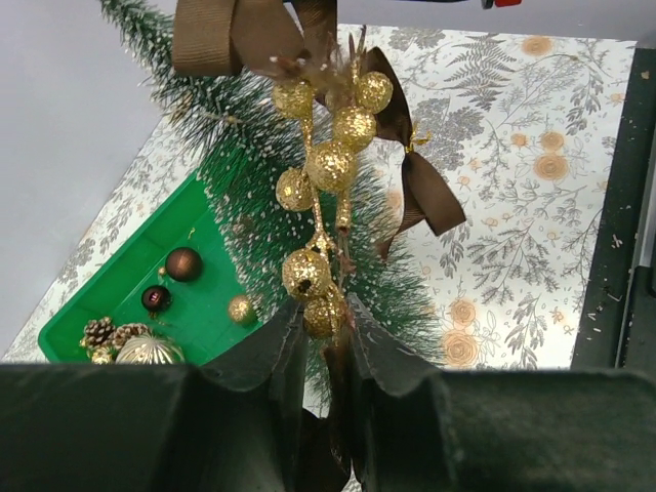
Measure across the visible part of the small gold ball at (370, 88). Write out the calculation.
Actual size ≈ 1.3 cm
Opposite edges: (359, 81), (389, 101)
Apparent size = √((389 - 359)² + (101 - 81)²) = 36 px
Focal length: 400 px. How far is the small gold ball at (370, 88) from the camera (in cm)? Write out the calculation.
Depth = focal length · actual size / apparent size = 400 · 1.3 / 36 = 14.4 cm
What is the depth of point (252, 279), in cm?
21.3
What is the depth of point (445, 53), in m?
0.62
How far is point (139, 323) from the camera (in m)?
0.52
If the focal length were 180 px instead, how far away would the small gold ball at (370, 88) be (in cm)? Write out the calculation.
Depth = focal length · actual size / apparent size = 180 · 1.3 / 36 = 6.5 cm
